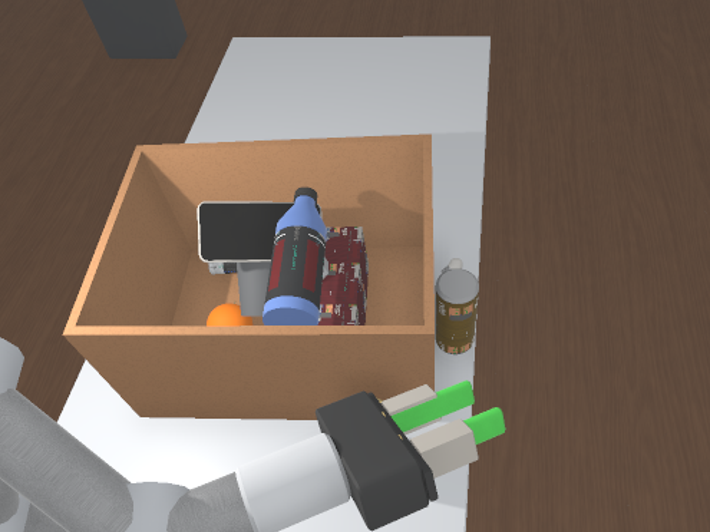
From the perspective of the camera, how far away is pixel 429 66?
124.9 centimetres

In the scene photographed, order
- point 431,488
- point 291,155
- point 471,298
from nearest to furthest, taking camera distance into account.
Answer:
point 431,488 → point 471,298 → point 291,155

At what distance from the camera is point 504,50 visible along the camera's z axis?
8.631 ft

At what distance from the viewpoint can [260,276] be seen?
2.704 ft

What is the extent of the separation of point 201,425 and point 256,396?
0.115 meters

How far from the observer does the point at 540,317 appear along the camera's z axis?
183.1 centimetres

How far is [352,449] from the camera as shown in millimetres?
432

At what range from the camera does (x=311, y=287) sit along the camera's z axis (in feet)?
2.296

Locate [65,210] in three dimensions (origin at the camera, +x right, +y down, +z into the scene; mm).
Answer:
(-1083, -209, 2321)

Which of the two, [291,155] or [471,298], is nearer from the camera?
[471,298]

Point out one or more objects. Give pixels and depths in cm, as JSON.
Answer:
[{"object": "can", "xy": [456, 310], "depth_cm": 75.9}, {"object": "bottle", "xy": [297, 264], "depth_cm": 70.6}, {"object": "phone", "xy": [238, 230], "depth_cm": 78.9}]

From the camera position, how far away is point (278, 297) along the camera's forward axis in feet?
2.241

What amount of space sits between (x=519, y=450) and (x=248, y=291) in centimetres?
105.6

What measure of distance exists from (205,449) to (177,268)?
28.8 cm

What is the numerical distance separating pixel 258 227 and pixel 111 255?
0.599ft

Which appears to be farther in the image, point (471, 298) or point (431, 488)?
point (471, 298)

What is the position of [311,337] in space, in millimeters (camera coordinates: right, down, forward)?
(-45, 75, 642)

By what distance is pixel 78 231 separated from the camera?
7.368ft
